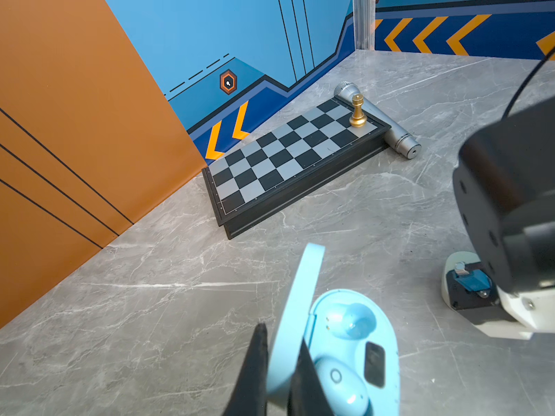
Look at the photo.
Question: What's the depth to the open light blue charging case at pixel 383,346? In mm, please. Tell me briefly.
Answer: That's 103 millimeters.

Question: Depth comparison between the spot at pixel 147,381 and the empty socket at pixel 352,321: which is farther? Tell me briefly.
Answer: The spot at pixel 147,381, by depth.

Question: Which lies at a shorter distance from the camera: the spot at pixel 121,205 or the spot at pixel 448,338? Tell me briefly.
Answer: The spot at pixel 448,338 is the nearer one.

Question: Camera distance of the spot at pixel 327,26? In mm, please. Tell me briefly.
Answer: About 622 millimeters from the camera.

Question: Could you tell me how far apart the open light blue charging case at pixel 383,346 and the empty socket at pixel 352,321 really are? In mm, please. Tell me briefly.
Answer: Close to 15 millimeters.

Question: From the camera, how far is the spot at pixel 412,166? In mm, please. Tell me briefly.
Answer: 366 millimeters from the camera.

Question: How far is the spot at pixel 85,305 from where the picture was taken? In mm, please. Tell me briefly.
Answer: It's 390 millimeters away.

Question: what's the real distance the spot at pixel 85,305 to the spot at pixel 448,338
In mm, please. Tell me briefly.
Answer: Estimated: 513 millimeters.

